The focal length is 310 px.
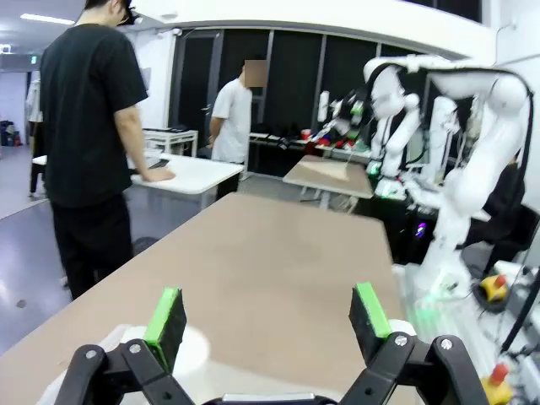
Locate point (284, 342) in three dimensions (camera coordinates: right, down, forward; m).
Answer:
(0.025, 0.219, 0.465)

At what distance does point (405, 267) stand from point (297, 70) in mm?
4106

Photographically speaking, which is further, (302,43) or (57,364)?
(302,43)

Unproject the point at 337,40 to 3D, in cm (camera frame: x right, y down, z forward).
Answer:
(102.0, -252.6, 406.2)

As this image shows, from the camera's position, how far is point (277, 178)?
16.417 ft

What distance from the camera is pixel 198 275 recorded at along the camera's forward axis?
619 mm

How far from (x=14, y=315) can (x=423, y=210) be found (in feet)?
11.34

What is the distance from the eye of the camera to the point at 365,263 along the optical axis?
29.80 inches

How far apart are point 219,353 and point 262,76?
2.52m

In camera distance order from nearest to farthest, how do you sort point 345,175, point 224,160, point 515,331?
point 515,331, point 345,175, point 224,160

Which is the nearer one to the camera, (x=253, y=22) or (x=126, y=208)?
(x=126, y=208)

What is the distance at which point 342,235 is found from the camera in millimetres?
912

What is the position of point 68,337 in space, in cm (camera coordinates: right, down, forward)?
(-31.3, 20.2, 37.3)

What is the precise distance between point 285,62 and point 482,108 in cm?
316.6

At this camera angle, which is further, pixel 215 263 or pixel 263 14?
pixel 263 14

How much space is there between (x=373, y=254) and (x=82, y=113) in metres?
1.05

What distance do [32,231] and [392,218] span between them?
314.5 cm

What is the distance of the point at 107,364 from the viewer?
87 mm

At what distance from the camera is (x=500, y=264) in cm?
101.5

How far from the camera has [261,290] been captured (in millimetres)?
597

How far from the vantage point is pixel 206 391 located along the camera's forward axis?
1.118ft

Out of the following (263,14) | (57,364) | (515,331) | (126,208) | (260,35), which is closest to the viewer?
(57,364)

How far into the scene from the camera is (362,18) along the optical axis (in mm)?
3711
